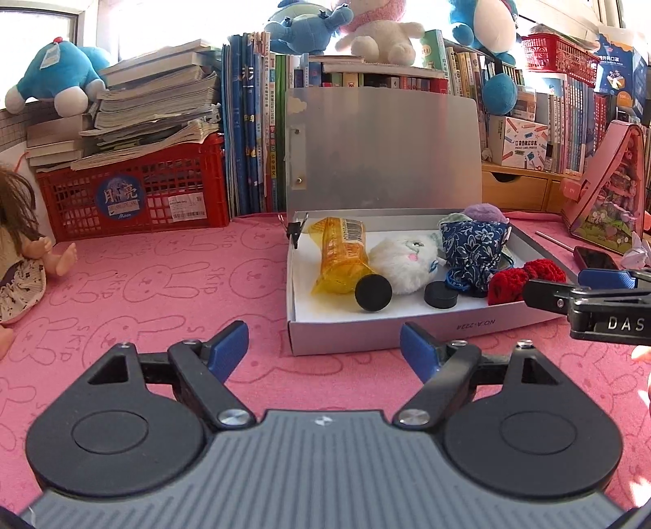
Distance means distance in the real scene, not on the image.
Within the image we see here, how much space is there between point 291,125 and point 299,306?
0.283 metres

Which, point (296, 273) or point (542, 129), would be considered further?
point (542, 129)

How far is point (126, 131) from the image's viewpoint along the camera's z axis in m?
0.349

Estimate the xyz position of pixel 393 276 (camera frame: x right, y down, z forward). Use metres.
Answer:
(0.062, 0.019, 0.272)

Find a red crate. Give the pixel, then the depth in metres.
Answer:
(134, 195), 0.421 metres

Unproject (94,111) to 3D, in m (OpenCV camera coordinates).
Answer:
(-0.367, -0.230, 0.340)

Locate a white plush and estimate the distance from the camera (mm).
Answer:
(403,265), 275 mm

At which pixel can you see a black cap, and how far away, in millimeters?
(373, 293), 267 millimeters

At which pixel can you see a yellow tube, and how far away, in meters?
[342, 256], 0.272 meters

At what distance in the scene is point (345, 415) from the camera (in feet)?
0.199

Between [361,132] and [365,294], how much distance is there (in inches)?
11.08

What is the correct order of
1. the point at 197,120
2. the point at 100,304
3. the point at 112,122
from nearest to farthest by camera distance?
1. the point at 100,304
2. the point at 197,120
3. the point at 112,122

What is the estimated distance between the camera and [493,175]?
492mm

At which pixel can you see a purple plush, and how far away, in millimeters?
(484,213), 356 millimeters

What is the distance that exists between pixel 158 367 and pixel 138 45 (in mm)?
793

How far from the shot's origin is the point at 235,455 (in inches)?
1.84

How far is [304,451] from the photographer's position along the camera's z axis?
0.050 meters

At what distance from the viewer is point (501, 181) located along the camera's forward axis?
0.495 metres

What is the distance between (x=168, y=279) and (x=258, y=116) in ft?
0.867

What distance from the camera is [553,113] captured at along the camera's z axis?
44.0 cm

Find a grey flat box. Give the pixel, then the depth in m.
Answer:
[359, 335], 0.219 m

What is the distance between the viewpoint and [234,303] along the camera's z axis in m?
0.285

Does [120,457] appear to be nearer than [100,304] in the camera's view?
Yes
